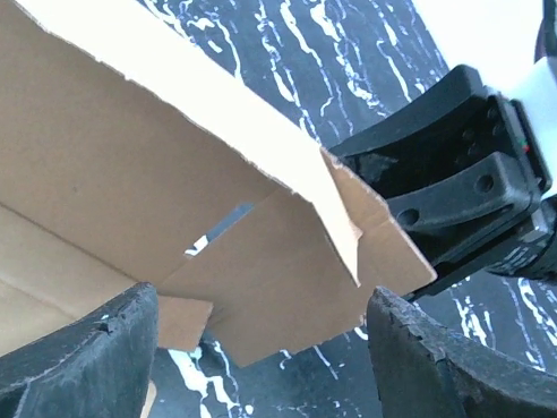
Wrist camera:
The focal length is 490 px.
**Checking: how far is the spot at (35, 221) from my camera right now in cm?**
22.2 cm

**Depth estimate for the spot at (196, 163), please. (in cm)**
17.6 cm

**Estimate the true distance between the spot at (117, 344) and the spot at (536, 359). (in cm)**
48.6 cm

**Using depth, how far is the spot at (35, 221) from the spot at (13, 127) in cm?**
5.7 cm

